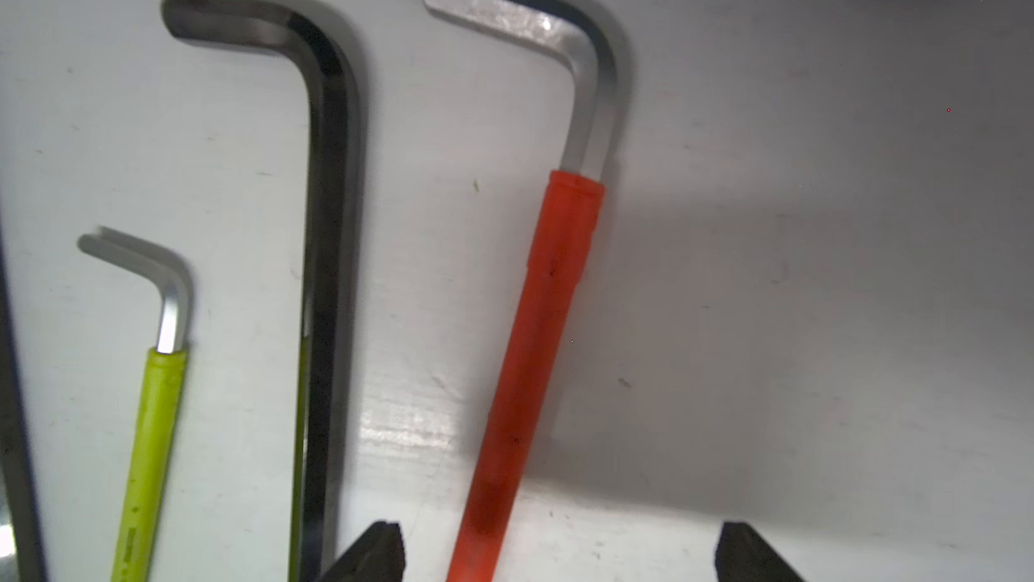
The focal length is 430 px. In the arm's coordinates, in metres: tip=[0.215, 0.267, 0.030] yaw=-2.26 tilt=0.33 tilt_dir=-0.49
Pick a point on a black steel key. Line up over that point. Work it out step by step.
Black steel key: pixel (326, 254)
Where the gripper would land: (557, 477)
Gap right in the picture ≈ -0.060 m
Gap up in the picture ≈ 0.058 m
Picture right, in the arm's axes = (cos(yaw), sin(yaw)) = (cos(-2.26), sin(-2.26)) = (-0.636, -0.772)
Picture up, in the arm's axes = (-sin(yaw), cos(yaw)) = (0.772, -0.636)
Move = gap right × picture right + gap up × picture up = -0.060 × (-0.636, -0.772) + 0.058 × (0.772, -0.636) = (0.083, 0.009) m
Target = tip + move = (0.215, 0.267) + (0.083, 0.009) = (0.298, 0.276) m
Length of the move = √(0.083² + 0.009²) = 0.083 m
Lined up already (within 0.02 m)? 0.083 ≥ 0.02, so no
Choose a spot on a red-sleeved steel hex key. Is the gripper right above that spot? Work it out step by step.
Red-sleeved steel hex key: pixel (530, 332)
Where the gripper would land: (557, 477)
Gap right in the picture ≈ -0.007 m
Gap up in the picture ≈ 0.041 m
Picture right, in the arm's axes = (cos(yaw), sin(yaw)) = (cos(-2.26), sin(-2.26)) = (-0.636, -0.772)
Picture up, in the arm's axes = (-sin(yaw), cos(yaw)) = (0.772, -0.636)
Move = gap right × picture right + gap up × picture up = -0.007 × (-0.636, -0.772) + 0.041 × (0.772, -0.636) = (0.036, -0.021) m
Target = tip + move = (0.215, 0.267) + (0.036, -0.021) = (0.251, 0.246) m
Length of the move = √(0.036² + (-0.021)²) = 0.042 m
Lined up (within 0.02 m)? 0.042 ≥ 0.02, so no
